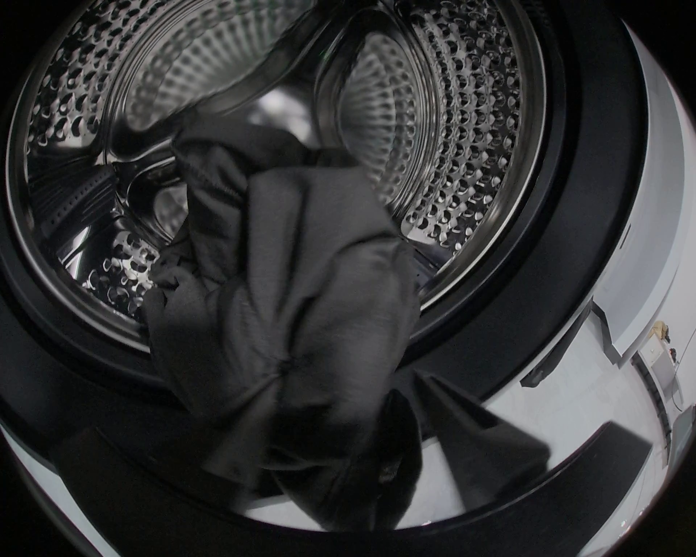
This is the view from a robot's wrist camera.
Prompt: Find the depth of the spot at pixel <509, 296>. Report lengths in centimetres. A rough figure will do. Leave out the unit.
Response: 10

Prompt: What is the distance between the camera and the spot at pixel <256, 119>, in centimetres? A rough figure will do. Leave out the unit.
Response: 17

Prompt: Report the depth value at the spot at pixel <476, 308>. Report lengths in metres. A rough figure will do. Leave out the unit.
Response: 0.12

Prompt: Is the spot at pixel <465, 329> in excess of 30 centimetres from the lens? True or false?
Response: False.

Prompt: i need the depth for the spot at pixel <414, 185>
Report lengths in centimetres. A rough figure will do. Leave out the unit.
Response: 30

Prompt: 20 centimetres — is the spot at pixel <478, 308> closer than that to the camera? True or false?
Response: True.

